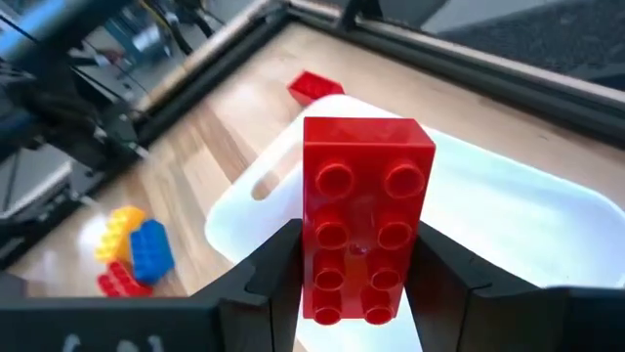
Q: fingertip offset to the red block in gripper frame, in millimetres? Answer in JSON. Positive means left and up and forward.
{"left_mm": -2, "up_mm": 23, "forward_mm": -22}
